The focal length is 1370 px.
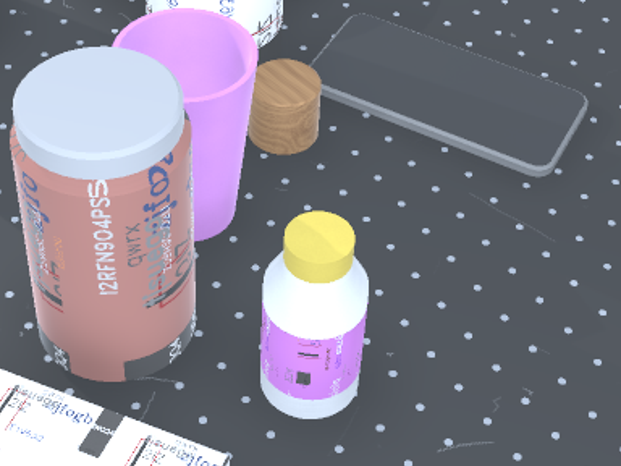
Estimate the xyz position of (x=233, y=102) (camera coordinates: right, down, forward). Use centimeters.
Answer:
(-3.6, -6.1, 63.8)

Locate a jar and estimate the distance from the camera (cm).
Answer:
[107,211], 55.6 cm

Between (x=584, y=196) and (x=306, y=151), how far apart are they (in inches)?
6.08

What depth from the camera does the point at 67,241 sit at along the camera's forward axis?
0.571 meters

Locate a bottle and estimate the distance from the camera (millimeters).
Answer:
(312,317), 585 millimeters

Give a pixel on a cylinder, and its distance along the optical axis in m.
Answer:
[285,107], 0.728 m

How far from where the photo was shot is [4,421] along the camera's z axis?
586 mm

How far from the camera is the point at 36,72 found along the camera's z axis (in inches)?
22.39

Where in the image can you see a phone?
(450, 94)

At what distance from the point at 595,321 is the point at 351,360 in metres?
0.142

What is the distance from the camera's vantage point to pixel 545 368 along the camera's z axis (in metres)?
0.663

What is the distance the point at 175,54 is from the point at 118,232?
148 millimetres

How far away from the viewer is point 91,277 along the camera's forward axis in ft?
1.920

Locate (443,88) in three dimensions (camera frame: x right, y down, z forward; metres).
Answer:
(0.077, -0.083, 0.786)

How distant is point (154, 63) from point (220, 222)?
0.484ft

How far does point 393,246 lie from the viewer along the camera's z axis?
0.712 m

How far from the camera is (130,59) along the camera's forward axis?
0.577 meters

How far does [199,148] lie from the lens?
0.651 metres
